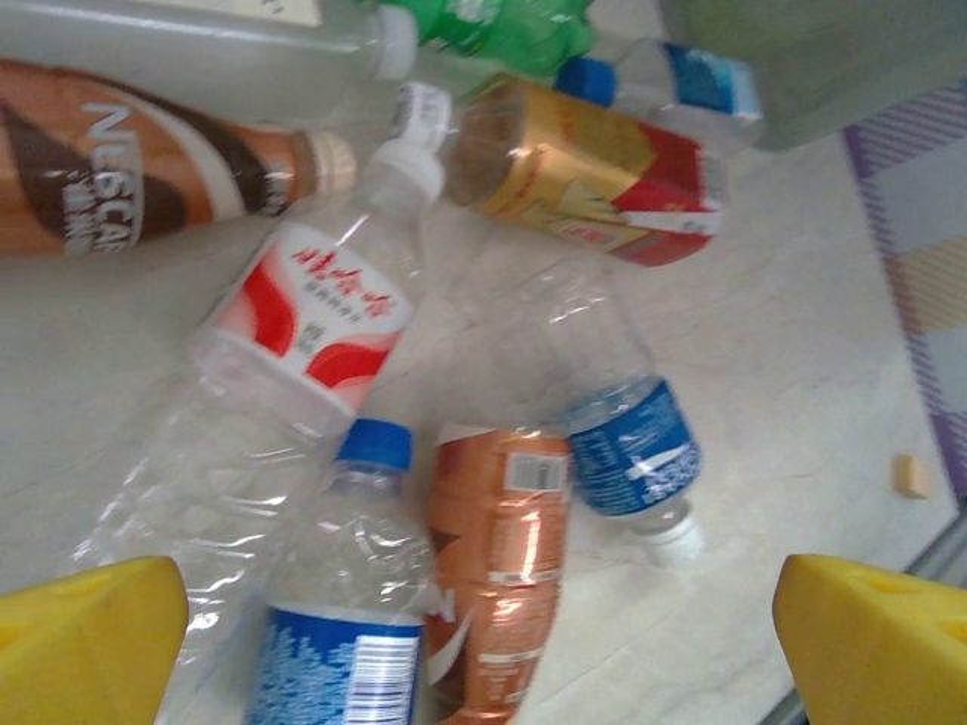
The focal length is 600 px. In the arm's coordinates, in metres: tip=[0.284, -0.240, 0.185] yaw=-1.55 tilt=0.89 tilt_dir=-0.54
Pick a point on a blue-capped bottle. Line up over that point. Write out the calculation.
Blue-capped bottle: pixel (348, 604)
Spot straight below the gripper: (248, 552)
Offset right in the picture ≈ 0.024 m
Offset up in the picture ≈ -0.015 m
Picture right, in the arm's axes = (cos(yaw), sin(yaw)) = (cos(-1.55), sin(-1.55)) = (0.021, -1.000)
Picture up, in the arm's axes = (-sin(yaw), cos(yaw)) = (1.000, 0.021)
Move = offset right × picture right + offset up × picture up = 0.024 × (0.021, -1.000) + (-0.015) × (1.000, 0.021) = (-0.014, -0.024) m
Target = tip + move = (0.284, -0.240) + (-0.014, -0.024) = (0.270, -0.264) m
Length of the move = √((-0.014)² + (-0.024)²) = 0.028 m
Already lined up (within 0.02 m)? 0.028 ≥ 0.02, so no
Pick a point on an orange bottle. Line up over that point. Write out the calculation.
Orange bottle: pixel (496, 559)
Spot straight below the gripper: (248, 552)
Offset right in the picture ≈ 0.080 m
Offset up in the picture ≈ -0.003 m
Picture right, in the arm's axes = (cos(yaw), sin(yaw)) = (cos(-1.55), sin(-1.55)) = (0.021, -1.000)
Picture up, in the arm's axes = (-sin(yaw), cos(yaw)) = (1.000, 0.021)
Move = offset right × picture right + offset up × picture up = 0.080 × (0.021, -1.000) + (-0.003) × (1.000, 0.021) = (-0.001, -0.080) m
Target = tip + move = (0.284, -0.240) + (-0.001, -0.080) = (0.283, -0.320) m
Length of the move = √((-0.001)² + (-0.080)²) = 0.080 m
Already lined up (within 0.02 m)? 0.080 ≥ 0.02, so no
